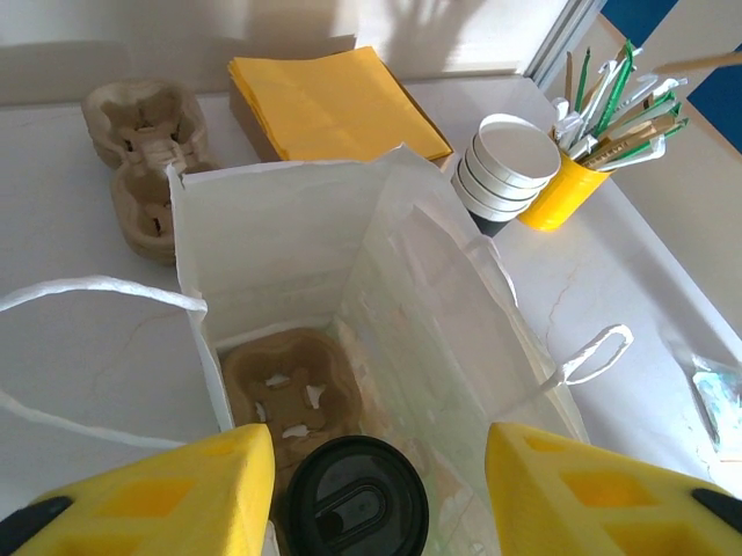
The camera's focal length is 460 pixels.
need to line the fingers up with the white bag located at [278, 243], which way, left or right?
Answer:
left
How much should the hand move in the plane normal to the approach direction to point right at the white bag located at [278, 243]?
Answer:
59 millimeters to the left, 28 millimeters down
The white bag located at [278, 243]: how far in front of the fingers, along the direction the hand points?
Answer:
186 millimeters
